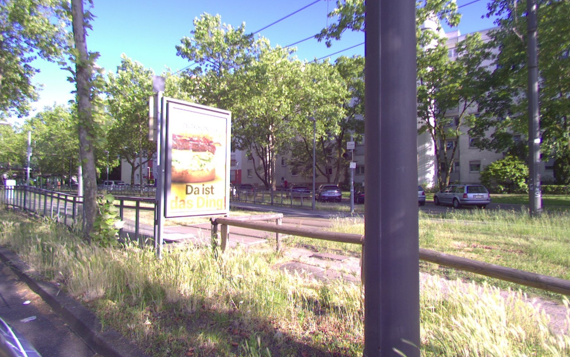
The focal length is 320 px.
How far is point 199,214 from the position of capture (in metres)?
5.69

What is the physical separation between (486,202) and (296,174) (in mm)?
30803

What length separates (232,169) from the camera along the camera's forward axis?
254 inches

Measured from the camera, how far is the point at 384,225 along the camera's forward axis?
33.9 feet

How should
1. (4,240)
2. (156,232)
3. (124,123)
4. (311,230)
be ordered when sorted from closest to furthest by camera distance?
(4,240) → (156,232) → (311,230) → (124,123)

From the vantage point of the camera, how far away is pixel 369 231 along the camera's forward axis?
29.0 ft

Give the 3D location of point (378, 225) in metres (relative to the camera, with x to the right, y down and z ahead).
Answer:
(2.98, 1.47, 10.55)

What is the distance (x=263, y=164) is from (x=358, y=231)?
36.2m

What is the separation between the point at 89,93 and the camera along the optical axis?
5.25 metres

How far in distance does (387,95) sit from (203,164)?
435 cm

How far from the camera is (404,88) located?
1.97m

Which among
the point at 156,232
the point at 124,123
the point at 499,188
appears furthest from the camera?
the point at 124,123

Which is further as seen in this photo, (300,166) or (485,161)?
(300,166)

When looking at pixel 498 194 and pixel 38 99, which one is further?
pixel 498 194

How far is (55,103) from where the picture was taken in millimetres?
46850

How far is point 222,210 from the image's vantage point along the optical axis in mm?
6067

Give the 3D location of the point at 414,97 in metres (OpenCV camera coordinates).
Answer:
(0.77, -0.47, 1.95)

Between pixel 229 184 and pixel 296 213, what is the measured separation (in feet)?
31.2

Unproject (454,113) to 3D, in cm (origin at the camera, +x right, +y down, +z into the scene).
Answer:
(2072, -768, 4056)

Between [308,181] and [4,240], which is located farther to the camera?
[308,181]

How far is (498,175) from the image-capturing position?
33212 mm

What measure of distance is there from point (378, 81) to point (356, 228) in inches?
290

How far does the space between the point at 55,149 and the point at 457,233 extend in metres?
56.1
